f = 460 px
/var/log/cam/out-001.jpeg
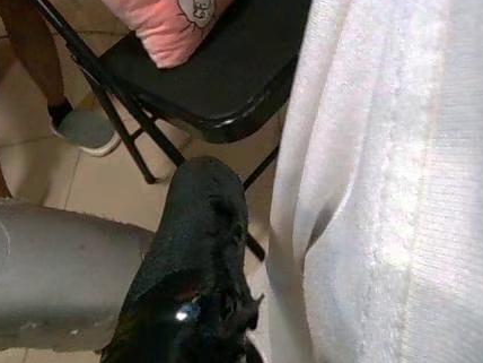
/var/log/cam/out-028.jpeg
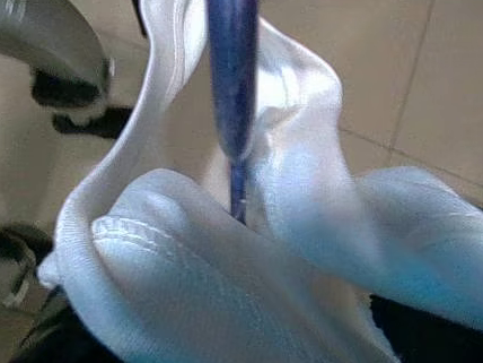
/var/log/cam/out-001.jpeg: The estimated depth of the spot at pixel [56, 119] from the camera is 129.7 centimeters.
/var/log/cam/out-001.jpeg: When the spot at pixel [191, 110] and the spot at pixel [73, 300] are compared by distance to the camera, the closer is the spot at pixel [73, 300].
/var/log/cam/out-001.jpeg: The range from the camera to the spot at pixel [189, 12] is 69.7 centimeters.
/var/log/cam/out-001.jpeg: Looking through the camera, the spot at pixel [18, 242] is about 26.6 centimeters away.
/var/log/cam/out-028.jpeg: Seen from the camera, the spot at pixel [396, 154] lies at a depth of 96.7 centimeters.
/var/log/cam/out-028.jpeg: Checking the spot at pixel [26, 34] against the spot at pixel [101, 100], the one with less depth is the spot at pixel [26, 34].
